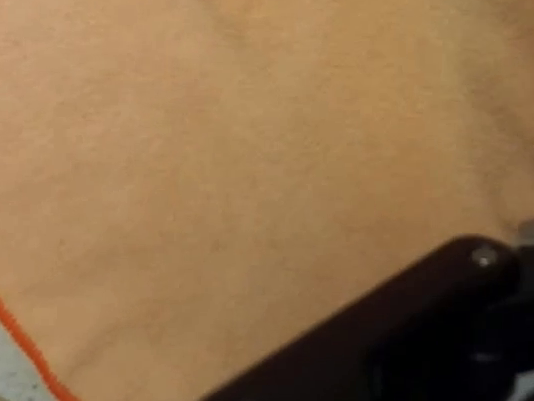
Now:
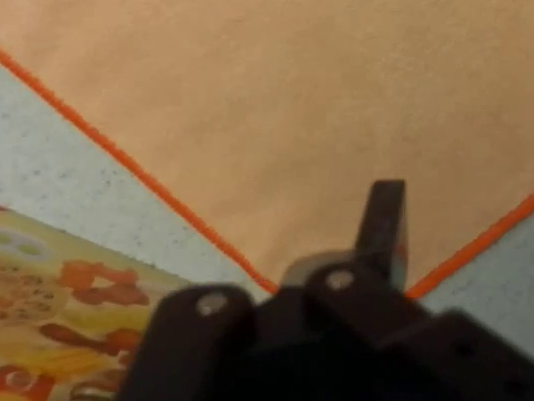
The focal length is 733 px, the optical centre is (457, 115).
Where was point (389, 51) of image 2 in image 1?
[274, 140]
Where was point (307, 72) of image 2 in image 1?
[175, 146]
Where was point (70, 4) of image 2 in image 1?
out of view
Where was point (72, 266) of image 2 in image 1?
out of view
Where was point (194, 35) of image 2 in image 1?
[52, 80]
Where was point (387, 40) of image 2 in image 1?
[275, 128]
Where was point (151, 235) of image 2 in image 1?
out of view
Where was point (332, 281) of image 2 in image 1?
on the gripper
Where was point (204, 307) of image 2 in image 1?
on the gripper
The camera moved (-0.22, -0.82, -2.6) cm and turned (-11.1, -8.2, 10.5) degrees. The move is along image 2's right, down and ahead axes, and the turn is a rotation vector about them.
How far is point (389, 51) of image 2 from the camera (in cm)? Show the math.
Match in image 1: (274, 140)
Lens distortion: small
Without the rotation = (274, 140) rotated by (11.1, 8.2, -10.5) degrees = (376, 22)
Disparity in y = 22 - 51 = -29 px
Pixels from centre = 22 - 115 = -93 px
Depth = (focal length × move down - pixels from centre × move ahead) / disparity = (733 × (-0.82) - (-93) × (-2.6)) / (-29) = (-601.06 - 241.8) / (-29) = -842.86 / (-29) = 29.1 cm
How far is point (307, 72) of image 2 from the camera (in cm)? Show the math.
Match in image 1: (175, 146)
Lens distortion: small
Without the rotation = (175, 146) rotated by (11.1, 8.2, -10.5) degrees = (286, 45)
Disparity in y = 45 - 72 = -27 px
Pixels from centre = 45 - 115 = -70 px
Depth = (focal length × move down - pixels from centre × move ahead) / disparity = (733 × (-0.82) - (-70) × (-2.6)) / (-27) = (-601.06 - 182) / (-27) = -783.06 / (-27) = 29.0 cm
